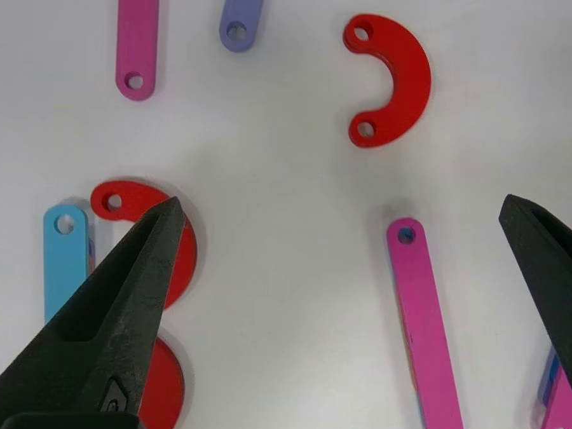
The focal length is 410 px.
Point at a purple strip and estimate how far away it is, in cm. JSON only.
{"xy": [241, 23], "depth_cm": 20.7}
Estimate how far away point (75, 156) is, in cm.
20.7
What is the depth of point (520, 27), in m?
0.225
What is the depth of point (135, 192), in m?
0.201
